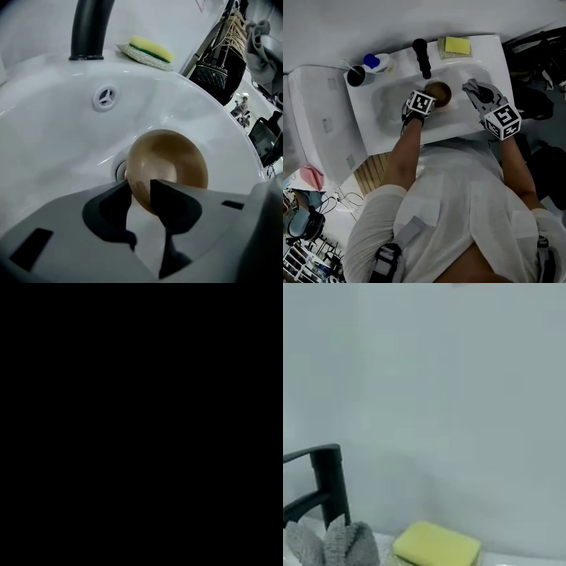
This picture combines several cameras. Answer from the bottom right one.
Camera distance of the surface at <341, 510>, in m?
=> 0.239 metres, roughly.
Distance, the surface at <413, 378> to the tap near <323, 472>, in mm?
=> They're about 182 millimetres apart.
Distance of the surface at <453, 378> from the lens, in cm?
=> Depth: 28.8 centimetres.
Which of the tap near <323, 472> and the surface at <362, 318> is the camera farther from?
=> It's the surface at <362, 318>.
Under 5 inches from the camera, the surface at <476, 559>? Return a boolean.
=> False
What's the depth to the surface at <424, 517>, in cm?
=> 30.6 centimetres from the camera.
